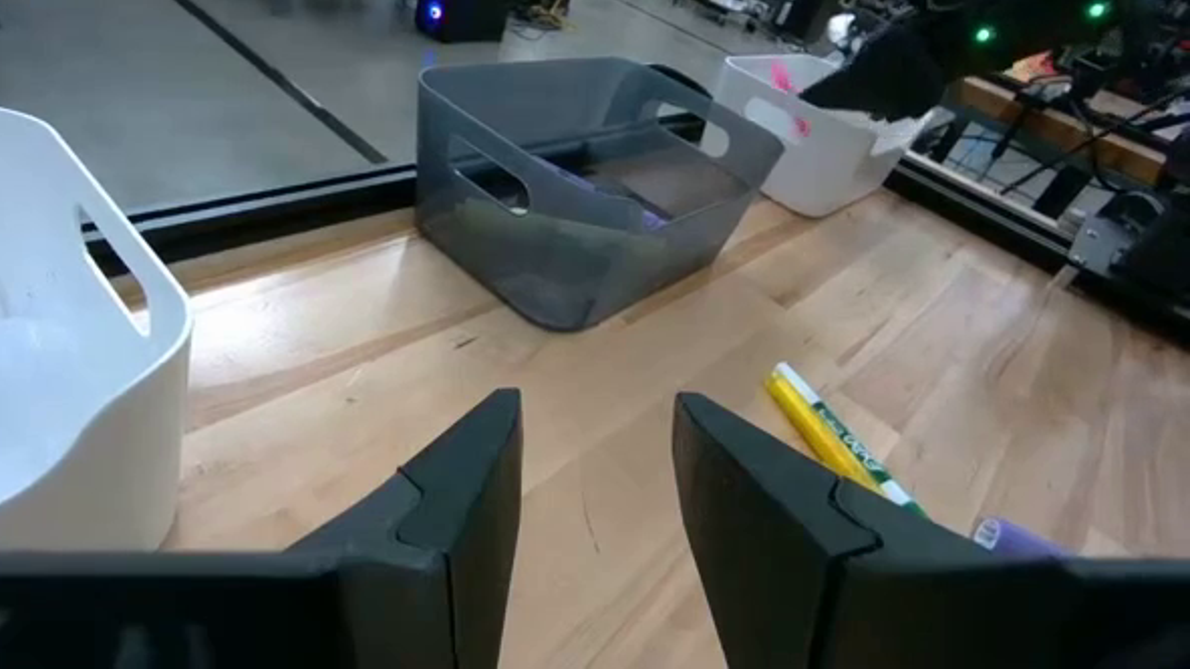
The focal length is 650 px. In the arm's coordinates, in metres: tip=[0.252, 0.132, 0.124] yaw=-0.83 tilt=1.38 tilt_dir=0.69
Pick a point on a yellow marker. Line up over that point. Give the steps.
Yellow marker: pixel (814, 430)
Spot straight below the gripper: below the picture
Offset right in the picture: about 0.148 m
Offset up in the picture: about 0.150 m
Picture right, in the arm's axes = (cos(yaw), sin(yaw)) = (cos(-0.83), sin(-0.83)) = (0.675, -0.738)
Picture up, in the arm's axes = (-sin(yaw), cos(yaw)) = (0.738, 0.675)
Move = offset right * picture right + offset up * picture up = 0.148 * (0.675, -0.738) + 0.150 * (0.738, 0.675) = (0.211, -0.008) m
New position = tip + move = (0.252, 0.132) + (0.211, -0.008) = (0.463, 0.124) m
Distance to move = sqrt(0.211^2 + (-0.008)^2) = 0.211 m
Lined up to begin with (within 0.02 m)? 0.211 >= 0.02, so no
